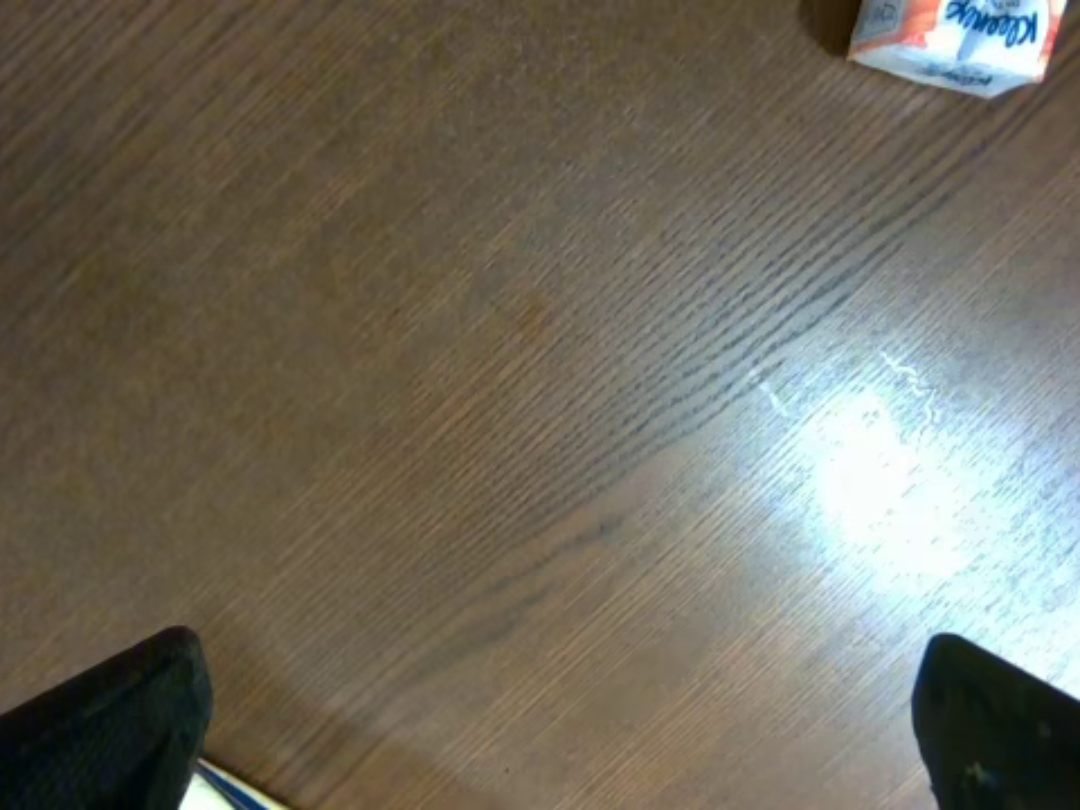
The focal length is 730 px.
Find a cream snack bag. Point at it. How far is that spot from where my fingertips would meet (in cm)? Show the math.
Where the fingertips would meet: at (556, 670), depth ≈ 9.5 cm
Cream snack bag: at (973, 46), depth ≈ 20.4 cm
Ahead = object depth - fingertip depth = 20.4 - 9.5 = 10.9 cm
Right of the fingertips ≈ 11.7 cm
Down from the fingertips ≈ -13.5 cm
Total distance = sqrt(ahead^2 + right^2 + down^2) = sqrt(10.9^2 + 11.7^2 + (-13.5)^2) = 20.9 cm
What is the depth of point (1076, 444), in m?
0.28
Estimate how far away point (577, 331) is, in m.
0.23
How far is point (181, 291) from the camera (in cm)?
20.5
